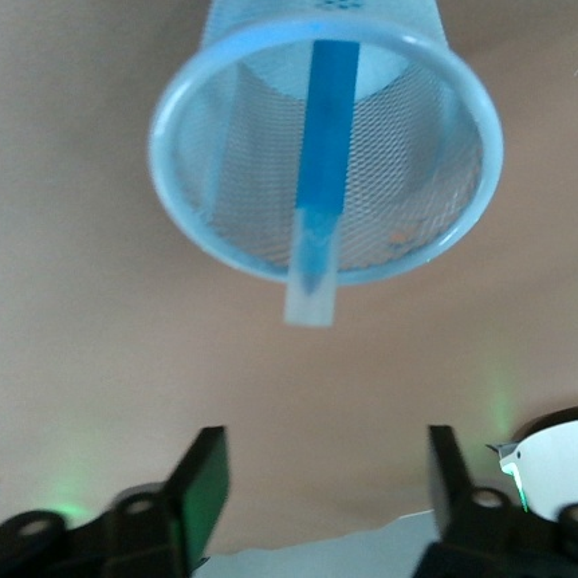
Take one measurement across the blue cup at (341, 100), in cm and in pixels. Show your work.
Actual span: about 8.1 cm
Edge pixels: (155, 184), (451, 52)
Span in pixels = sqrt((451 - 155)^2 + (184 - 52)^2) = 324 px
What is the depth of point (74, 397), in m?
0.440
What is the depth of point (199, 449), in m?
0.140
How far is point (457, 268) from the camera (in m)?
0.321
